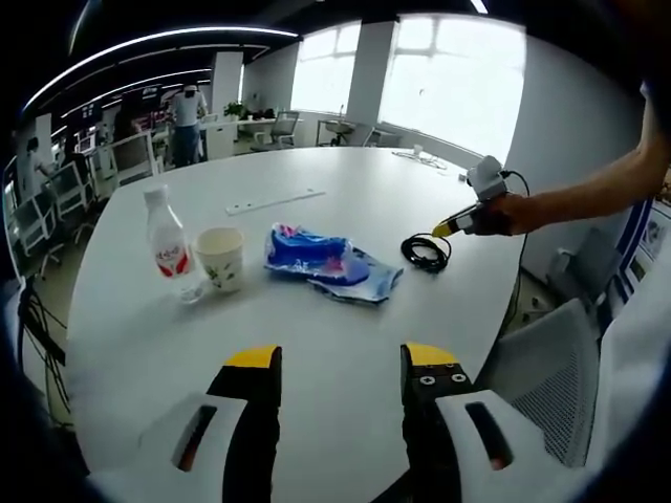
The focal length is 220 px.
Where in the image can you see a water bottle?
(167,246)

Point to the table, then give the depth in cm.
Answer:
(346,179), 77.2 cm

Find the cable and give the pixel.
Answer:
(425, 249)

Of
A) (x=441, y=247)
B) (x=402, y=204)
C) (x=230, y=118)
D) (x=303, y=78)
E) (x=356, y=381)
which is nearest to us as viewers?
(x=356, y=381)

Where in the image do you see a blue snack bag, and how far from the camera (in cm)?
(325, 260), 34.8 cm

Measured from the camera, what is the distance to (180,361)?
193 mm

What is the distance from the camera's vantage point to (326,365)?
0.236 meters

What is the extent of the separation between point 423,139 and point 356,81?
1.392 metres

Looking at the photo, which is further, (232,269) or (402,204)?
(402,204)

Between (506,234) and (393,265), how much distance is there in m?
0.232

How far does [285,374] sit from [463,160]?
8.431 ft

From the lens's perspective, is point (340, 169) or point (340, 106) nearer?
point (340, 169)

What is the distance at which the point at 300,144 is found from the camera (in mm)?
3694

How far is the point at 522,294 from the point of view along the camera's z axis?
1575mm

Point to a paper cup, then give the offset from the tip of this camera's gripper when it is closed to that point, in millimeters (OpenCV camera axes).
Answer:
(219, 258), offset (-153, -40, 128)

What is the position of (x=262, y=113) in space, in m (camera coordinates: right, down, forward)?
(-1.303, -2.254, 2.994)

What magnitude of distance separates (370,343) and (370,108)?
10.317 feet

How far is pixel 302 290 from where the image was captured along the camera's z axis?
327mm

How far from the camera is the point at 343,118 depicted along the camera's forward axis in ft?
9.881

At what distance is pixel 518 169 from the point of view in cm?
157.4

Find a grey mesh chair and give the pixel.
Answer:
(550, 367)

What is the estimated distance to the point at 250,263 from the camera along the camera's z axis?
1.169ft

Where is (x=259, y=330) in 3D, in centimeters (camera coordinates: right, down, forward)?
(-10.6, 10.3, 25.9)
